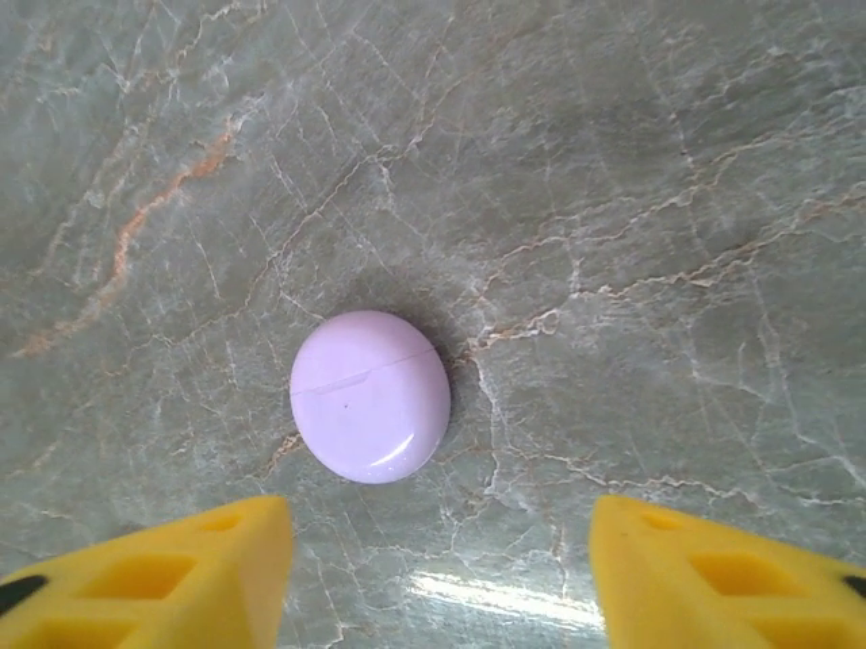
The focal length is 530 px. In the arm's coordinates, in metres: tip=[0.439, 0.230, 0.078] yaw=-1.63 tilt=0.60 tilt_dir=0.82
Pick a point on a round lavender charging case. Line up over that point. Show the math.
Round lavender charging case: pixel (368, 386)
Going straight down, the gripper lands at: (538, 434)
Error right in the image: about -0.040 m
Error up in the image: about 0.014 m
Image right, in the arm's axes = (cos(yaw), sin(yaw)) = (cos(-1.63), sin(-1.63)) = (-0.059, -0.998)
Image up, in the arm's axes = (-sin(yaw), cos(yaw)) = (0.998, -0.059)
Move = error right * image right + error up * image up = -0.040 * (-0.059, -0.998) + 0.014 * (0.998, -0.059) = (0.016, 0.039) m
Goal = tip + move = (0.439, 0.230) + (0.016, 0.039) = (0.455, 0.269) m
Distance to move = sqrt(0.016^2 + 0.039^2) = 0.042 m
Already lined up (within 0.02 m)? 0.042 >= 0.02, so no
